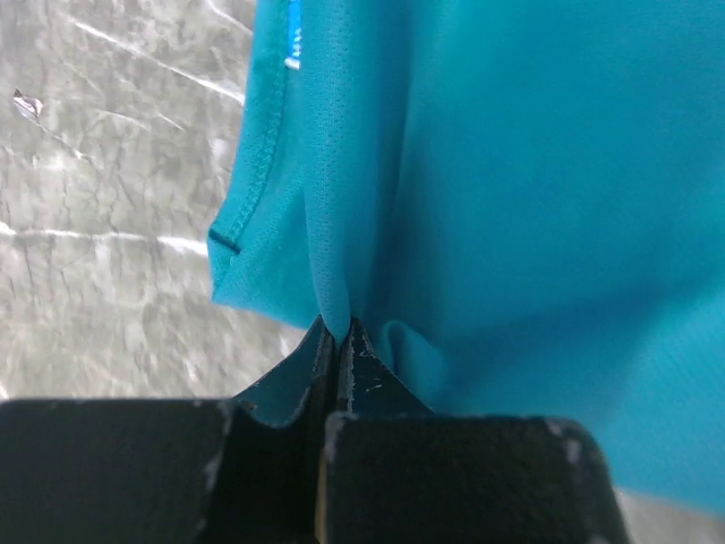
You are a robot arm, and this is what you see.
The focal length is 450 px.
Relative to the camera, the point at (526, 16) sits at a depth of 5 in.
The point at (676, 219) lies at roughly 5 in from the camera.
Of the two, the point at (625, 447) and the point at (239, 120), the farther is the point at (239, 120).
